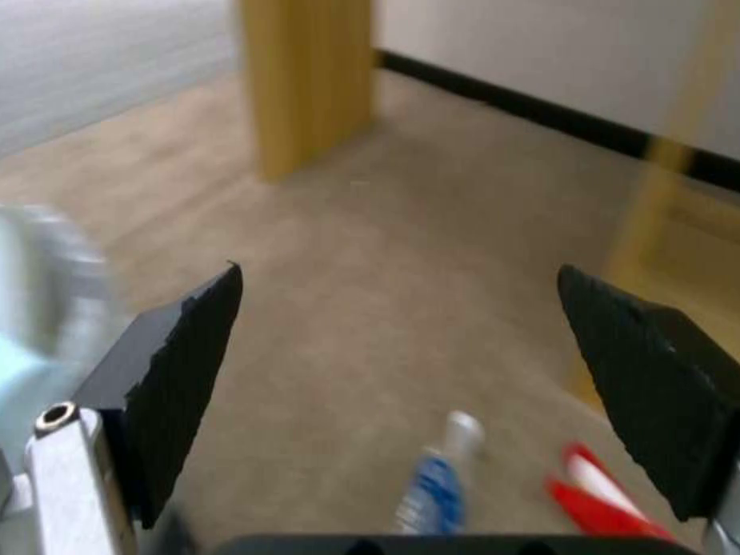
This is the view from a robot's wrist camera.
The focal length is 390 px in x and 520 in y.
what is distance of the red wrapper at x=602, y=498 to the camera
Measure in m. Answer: Looks like 0.431 meters.
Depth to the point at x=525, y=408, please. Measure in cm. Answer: Estimated at 55.7 centimeters.
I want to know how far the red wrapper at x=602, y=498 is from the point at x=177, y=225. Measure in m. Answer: That's roughly 0.793 meters.
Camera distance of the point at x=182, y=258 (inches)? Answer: About 28.8 inches.
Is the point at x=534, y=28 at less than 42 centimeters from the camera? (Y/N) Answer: N
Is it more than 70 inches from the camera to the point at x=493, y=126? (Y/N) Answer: N
